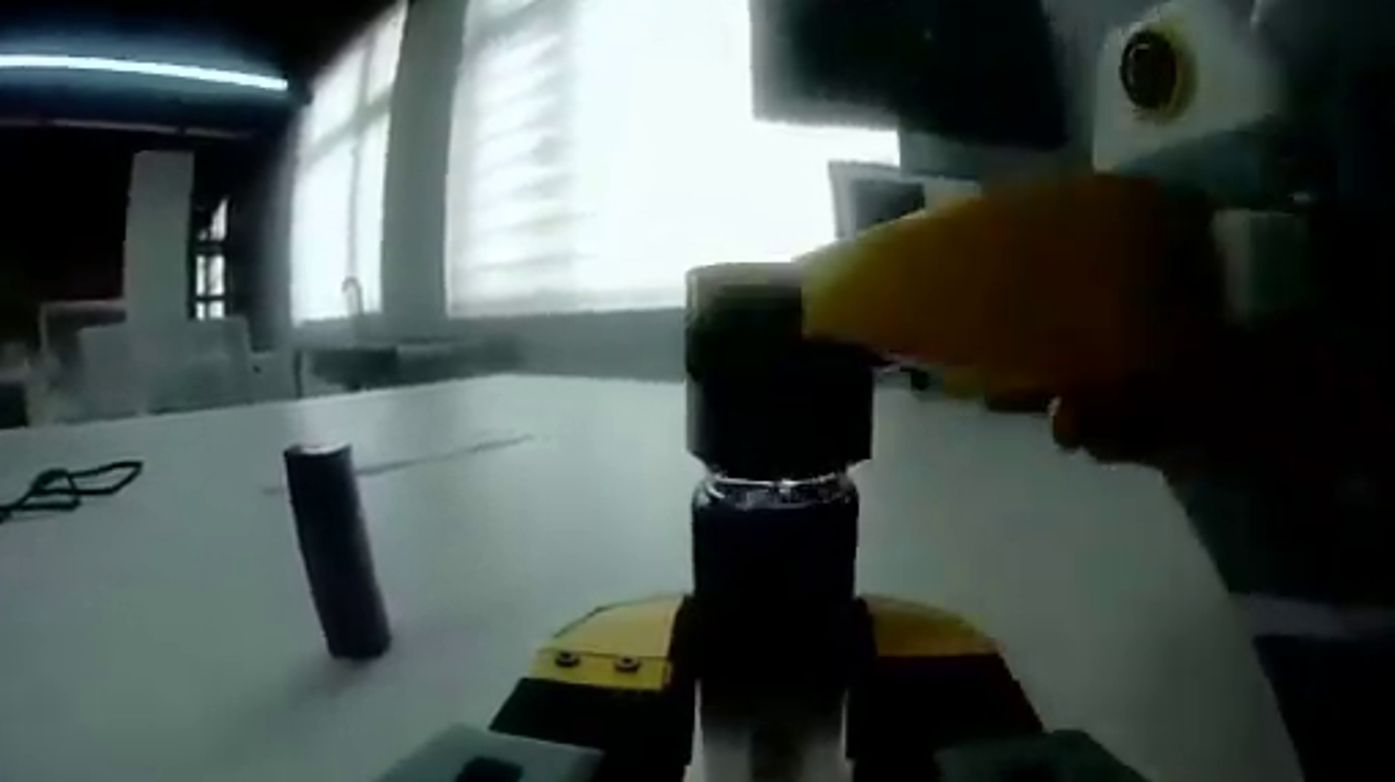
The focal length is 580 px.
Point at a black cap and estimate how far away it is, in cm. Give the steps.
Location: (775, 397)
Edge pixels: (779, 266), (779, 477)
Size in pixels = 477 - 266 = 211 px
Actual size: about 3.6 cm
Depth = focal length * actual size / size in pixels = 580 * 3.6 / 211 = 9.9 cm
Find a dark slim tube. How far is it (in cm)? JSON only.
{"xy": [321, 468], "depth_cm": 15.5}
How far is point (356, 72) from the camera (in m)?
2.62
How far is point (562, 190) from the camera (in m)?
1.75
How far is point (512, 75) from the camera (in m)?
1.88
